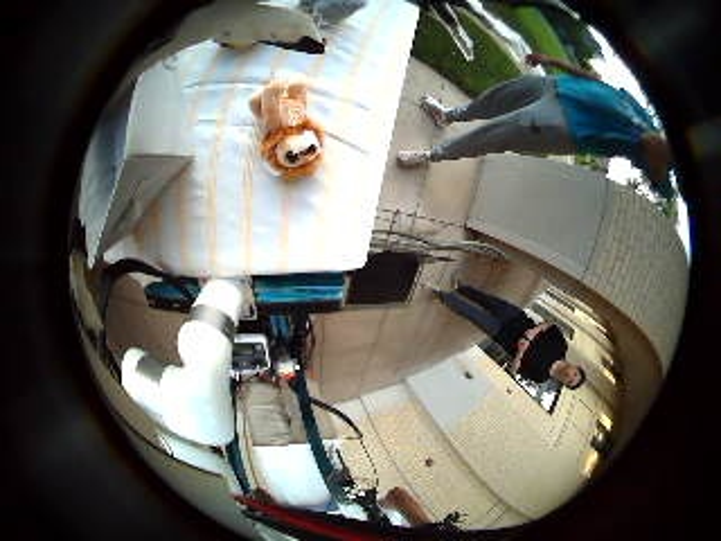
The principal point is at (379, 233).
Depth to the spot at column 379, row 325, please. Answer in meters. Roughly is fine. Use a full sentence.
Along the camera's viewing axis, the spot at column 379, row 325 is 1.55 m out.

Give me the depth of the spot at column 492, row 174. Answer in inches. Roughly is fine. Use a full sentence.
Looking through the camera, the spot at column 492, row 174 is about 50 in away.

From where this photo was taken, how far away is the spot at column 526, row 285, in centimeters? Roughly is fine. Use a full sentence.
The range from the camera to the spot at column 526, row 285 is 338 cm.

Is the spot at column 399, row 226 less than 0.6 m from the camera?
No

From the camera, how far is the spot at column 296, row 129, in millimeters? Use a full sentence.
From where the picture was taken, the spot at column 296, row 129 is about 170 mm away.

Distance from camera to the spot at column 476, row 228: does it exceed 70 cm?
Yes

